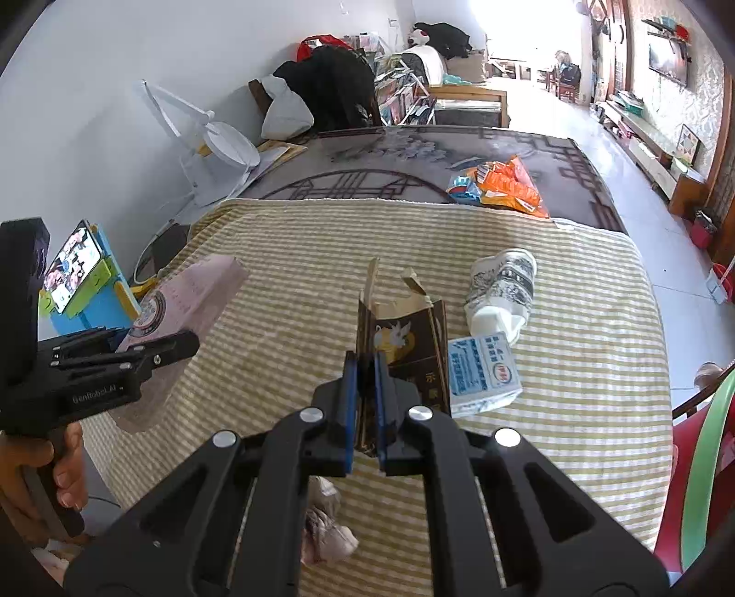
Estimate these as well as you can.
The surface at (474, 342) — depth? -> Roughly 7.7 inches from the viewpoint.
Tell me the distance from the camera to the surface at (219, 357). -> Maybe 11.0 inches.
What's the depth of the surface at (319, 57) in this frame? -> The camera is 26.2 inches from the surface at (319, 57).
the depth at the surface at (458, 70)? -> Somewhere near 86.6 inches.
I'm trying to tell which is farther from the camera, the surface at (506, 258) or the surface at (528, 188). -> It's the surface at (528, 188).
